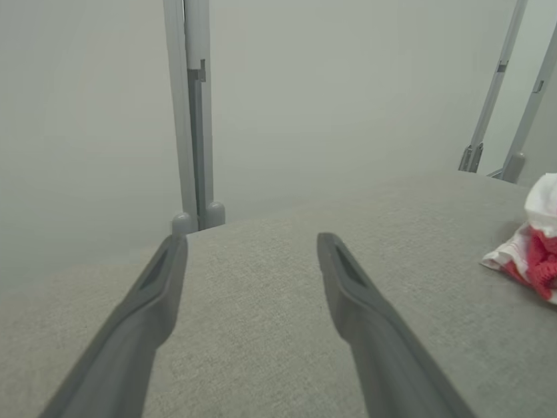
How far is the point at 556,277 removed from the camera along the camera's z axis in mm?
236

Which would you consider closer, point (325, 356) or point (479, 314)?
point (325, 356)

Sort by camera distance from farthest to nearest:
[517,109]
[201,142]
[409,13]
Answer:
[517,109] → [409,13] → [201,142]

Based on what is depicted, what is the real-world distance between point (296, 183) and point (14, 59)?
0.549 meters

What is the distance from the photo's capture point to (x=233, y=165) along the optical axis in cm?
65.1

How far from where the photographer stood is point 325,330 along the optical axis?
0.205 m

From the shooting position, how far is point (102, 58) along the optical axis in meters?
0.437

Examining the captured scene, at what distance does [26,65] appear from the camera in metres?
0.386

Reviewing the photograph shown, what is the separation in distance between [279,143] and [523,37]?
0.783m

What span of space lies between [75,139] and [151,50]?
17.0cm

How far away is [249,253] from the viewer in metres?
0.278

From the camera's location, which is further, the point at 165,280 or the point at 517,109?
the point at 517,109

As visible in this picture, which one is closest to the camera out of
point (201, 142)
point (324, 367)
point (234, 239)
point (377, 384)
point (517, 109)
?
point (377, 384)

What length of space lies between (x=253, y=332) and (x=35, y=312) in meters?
0.150

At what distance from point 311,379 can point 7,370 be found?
17.0 cm

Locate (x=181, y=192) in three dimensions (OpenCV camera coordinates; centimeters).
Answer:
(-18.0, -3.0, 60.3)

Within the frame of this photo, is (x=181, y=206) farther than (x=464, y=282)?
Yes

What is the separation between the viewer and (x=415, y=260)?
0.279 metres

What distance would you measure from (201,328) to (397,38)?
78.1 centimetres

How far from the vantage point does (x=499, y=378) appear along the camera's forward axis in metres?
0.183

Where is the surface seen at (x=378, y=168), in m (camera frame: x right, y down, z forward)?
(0.273, -0.110, 0.917)

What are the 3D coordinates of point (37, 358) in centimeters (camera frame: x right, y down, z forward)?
(-14.0, 8.7, 17.5)

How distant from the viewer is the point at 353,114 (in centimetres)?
77.5
